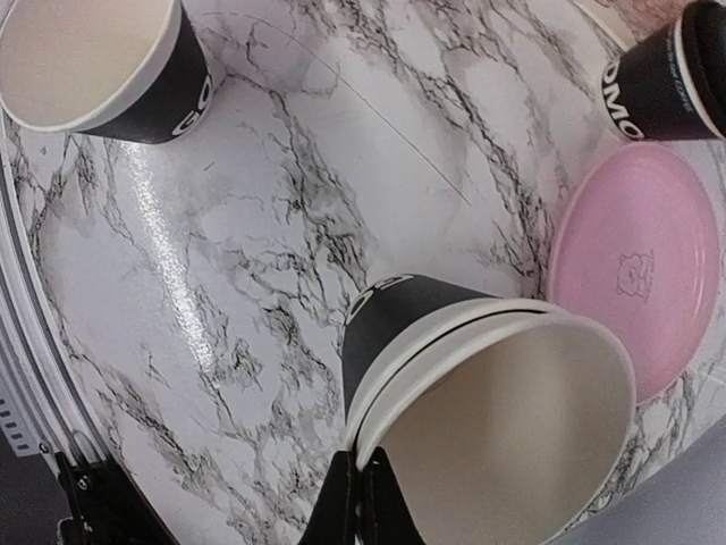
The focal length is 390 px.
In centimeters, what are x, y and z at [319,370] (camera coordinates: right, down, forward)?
(-2.2, 6.3, 23.9)

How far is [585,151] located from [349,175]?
17.1 cm

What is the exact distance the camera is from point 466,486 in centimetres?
11.1

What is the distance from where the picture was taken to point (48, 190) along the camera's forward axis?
0.207 m

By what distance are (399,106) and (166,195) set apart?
0.499 feet

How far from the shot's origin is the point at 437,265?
237 millimetres

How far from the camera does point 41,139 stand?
20.1 cm

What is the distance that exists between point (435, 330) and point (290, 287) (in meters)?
0.148

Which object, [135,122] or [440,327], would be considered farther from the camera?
[135,122]

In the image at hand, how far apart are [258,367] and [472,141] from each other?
0.640ft

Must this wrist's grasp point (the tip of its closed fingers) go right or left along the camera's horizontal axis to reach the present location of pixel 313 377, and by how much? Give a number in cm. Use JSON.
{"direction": "left", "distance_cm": 2.6}

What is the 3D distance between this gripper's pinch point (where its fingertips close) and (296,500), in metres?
0.201

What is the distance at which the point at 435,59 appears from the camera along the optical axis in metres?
0.220

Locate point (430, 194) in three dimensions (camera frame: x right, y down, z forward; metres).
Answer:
(0.046, -0.046, 0.231)

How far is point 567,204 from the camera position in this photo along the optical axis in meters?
0.221

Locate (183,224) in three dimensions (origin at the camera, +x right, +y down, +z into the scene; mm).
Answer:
(-103, -28, 220)

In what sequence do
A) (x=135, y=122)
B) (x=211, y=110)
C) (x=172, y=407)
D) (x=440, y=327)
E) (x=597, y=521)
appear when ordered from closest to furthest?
1. (x=440, y=327)
2. (x=135, y=122)
3. (x=211, y=110)
4. (x=172, y=407)
5. (x=597, y=521)

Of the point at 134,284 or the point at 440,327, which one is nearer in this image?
the point at 440,327

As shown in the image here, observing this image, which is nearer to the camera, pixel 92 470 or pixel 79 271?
pixel 79 271

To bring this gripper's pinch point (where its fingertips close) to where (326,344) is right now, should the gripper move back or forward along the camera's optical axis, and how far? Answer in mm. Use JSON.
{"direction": "forward", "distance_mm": 144}

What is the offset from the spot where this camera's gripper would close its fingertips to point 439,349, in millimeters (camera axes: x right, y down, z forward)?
(18, -34, -7)

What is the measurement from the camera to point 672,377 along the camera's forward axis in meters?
0.243

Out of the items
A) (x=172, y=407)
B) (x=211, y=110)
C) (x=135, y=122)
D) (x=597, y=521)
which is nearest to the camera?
(x=135, y=122)

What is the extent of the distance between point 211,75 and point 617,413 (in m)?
0.258

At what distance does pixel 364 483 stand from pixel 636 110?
0.858 feet

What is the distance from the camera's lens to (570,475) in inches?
3.82

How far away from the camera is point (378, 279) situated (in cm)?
23.5
